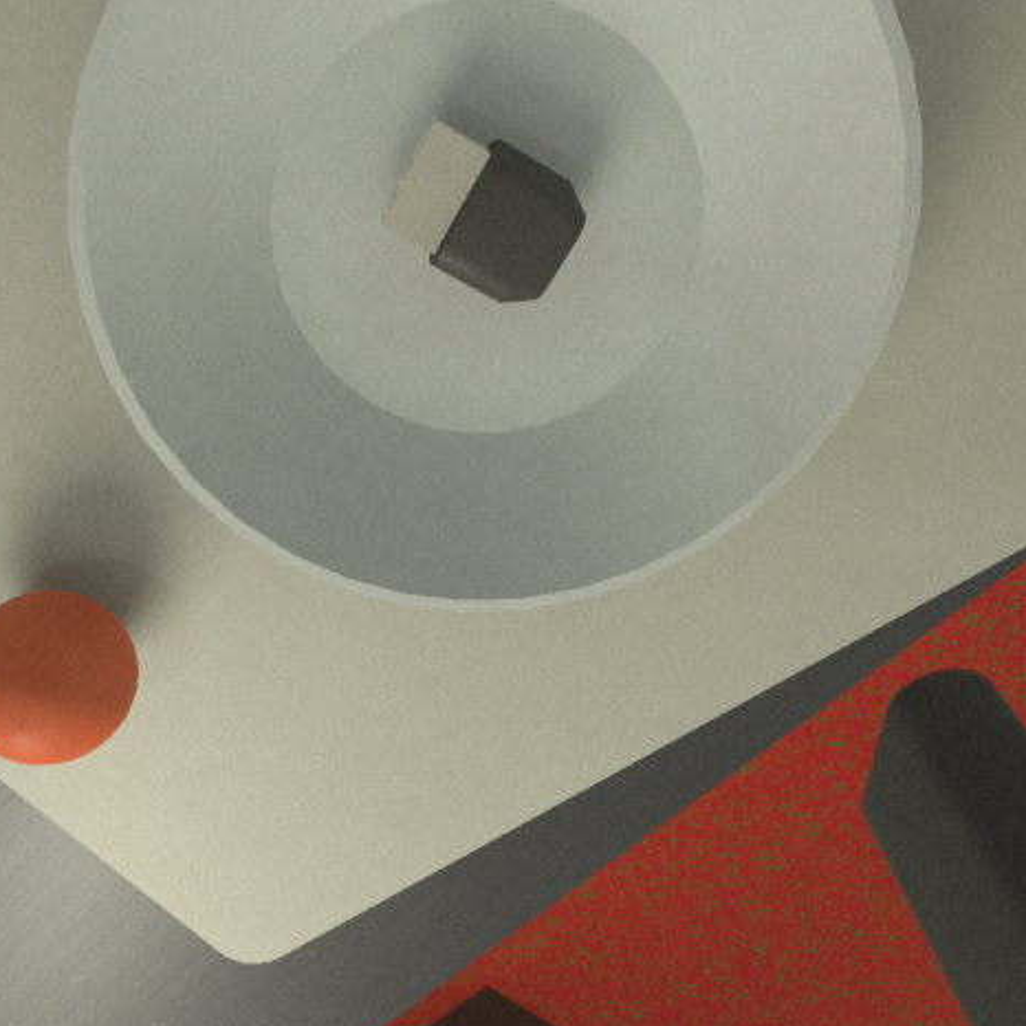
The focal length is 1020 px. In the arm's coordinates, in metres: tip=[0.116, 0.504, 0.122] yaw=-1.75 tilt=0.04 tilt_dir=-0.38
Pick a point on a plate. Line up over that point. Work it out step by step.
Plate: pixel (434, 384)
Going straight down, the gripper lands at: (366, 344)
Gap right in the picture ≈ 0.014 m
Gap up in the picture ≈ -0.010 m
Picture right, in the arm's axes = (cos(yaw), sin(yaw)) = (cos(-1.75), sin(-1.75)) = (-0.178, -0.984)
Picture up, in the arm's axes = (-sin(yaw), cos(yaw)) = (0.984, -0.178)
Move = gap right * picture right + gap up * picture up = 0.014 * (-0.178, -0.984) + (-0.010) * (0.984, -0.178) = (-0.012, -0.012) m
Goal = tip + move = (0.116, 0.504) + (-0.012, -0.012) = (0.104, 0.492) m
Length of the move = sqrt((-0.012)^2 + (-0.012)^2) = 0.017 m
Already lined up (within 0.02 m)? 0.017 < 0.02, so yes
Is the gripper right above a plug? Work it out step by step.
Plug: pixel (485, 214)
Going straight down, the gripper lands at: (366, 344)
Gap right in the picture ≈ 0.024 m
Gap up in the picture ≈ 0.029 m
Picture right, in the arm's axes = (cos(yaw), sin(yaw)) = (cos(-1.75), sin(-1.75)) = (-0.178, -0.984)
Picture up, in the arm's axes = (-sin(yaw), cos(yaw)) = (0.984, -0.178)
Move = gap right * picture right + gap up * picture up = 0.024 * (-0.178, -0.984) + 0.029 * (0.984, -0.178) = (0.024, -0.029) m
Goal = tip + move = (0.116, 0.504) + (0.024, -0.029) = (0.140, 0.475) m
Length of the move = sqrt(0.024^2 + (-0.029)^2) = 0.038 m
Lined up (within 0.02 m)? 0.038 >= 0.02, so no
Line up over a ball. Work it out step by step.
Ball: pixel (47, 677)
Going straight down, the gripper lands at: (366, 344)
Gap right in the picture ≈ -0.070 m
Gap up in the picture ≈ -0.061 m
Picture right, in the arm's axes = (cos(yaw), sin(yaw)) = (cos(-1.75), sin(-1.75)) = (-0.178, -0.984)
Picture up, in the arm's axes = (-sin(yaw), cos(yaw)) = (0.984, -0.178)
Move = gap right * picture right + gap up * picture up = -0.070 * (-0.178, -0.984) + (-0.061) * (0.984, -0.178) = (-0.048, 0.080) m
Goal = tip + move = (0.116, 0.504) + (-0.048, 0.080) = (0.068, 0.584) m
Length of the move = sqrt((-0.048)^2 + 0.080^2) = 0.093 m
Already lined up (within 0.02 m)? 0.093 >= 0.02, so no
